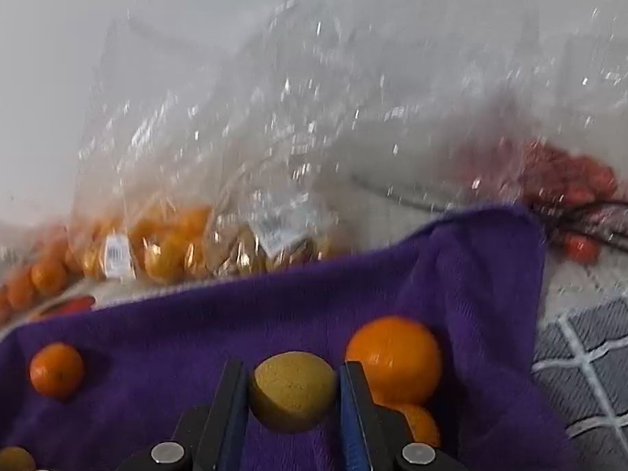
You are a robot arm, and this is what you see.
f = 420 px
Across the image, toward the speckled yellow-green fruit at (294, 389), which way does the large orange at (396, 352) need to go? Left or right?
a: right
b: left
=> b
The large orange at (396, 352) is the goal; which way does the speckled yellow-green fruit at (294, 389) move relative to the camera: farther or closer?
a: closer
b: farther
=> b
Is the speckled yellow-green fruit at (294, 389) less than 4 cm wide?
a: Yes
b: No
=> a
